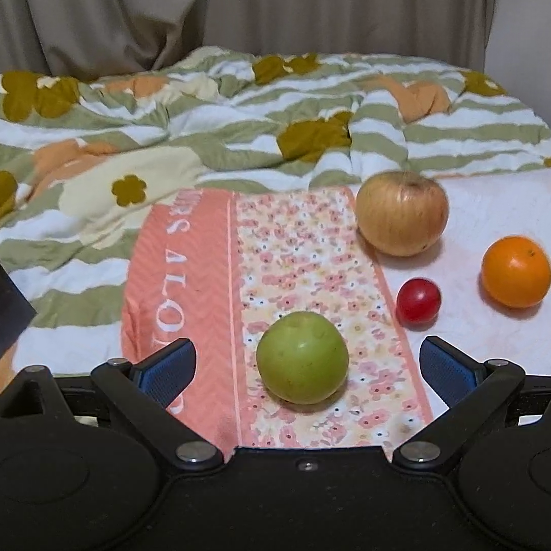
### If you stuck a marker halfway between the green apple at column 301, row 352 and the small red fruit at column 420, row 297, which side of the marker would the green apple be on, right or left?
left

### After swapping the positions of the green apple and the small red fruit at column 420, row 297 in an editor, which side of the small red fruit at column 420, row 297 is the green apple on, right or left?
right

